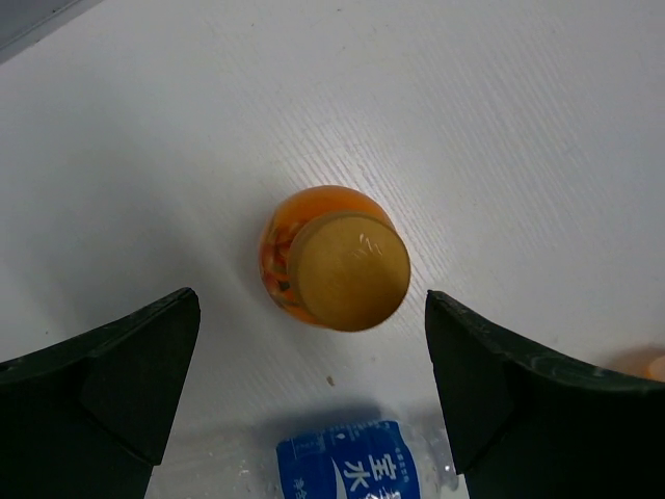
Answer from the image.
Lateral shift needed to align the end effector with the orange bottle at x=334, y=257? In inches, please.
=> To be in line with the orange bottle at x=334, y=257, the fingertips should slide 0.3 inches right.
Could you estimate how far the orange bottle at x=334, y=257 is from the camera? In inches, please.
=> The orange bottle at x=334, y=257 lies at roughly 4.8 inches from the camera.
